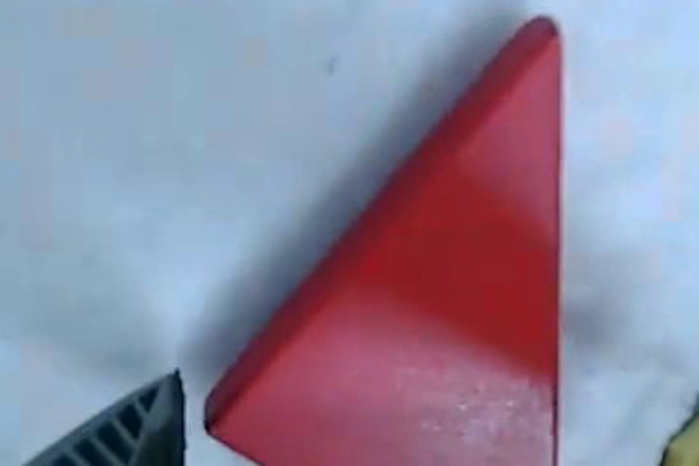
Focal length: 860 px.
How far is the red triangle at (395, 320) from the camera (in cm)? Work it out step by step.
Physical size: about 3.7 cm
Opposite edges: (271, 319), (556, 323)
Apparent size = sqrt((556 - 271)^2 + (323 - 319)^2) = 285 px
Distance = focal length * physical size / apparent size = 860 * 3.7 / 285 = 11.2 cm
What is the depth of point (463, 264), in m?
0.11
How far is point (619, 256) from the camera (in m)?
0.12
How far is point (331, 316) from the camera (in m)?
0.11
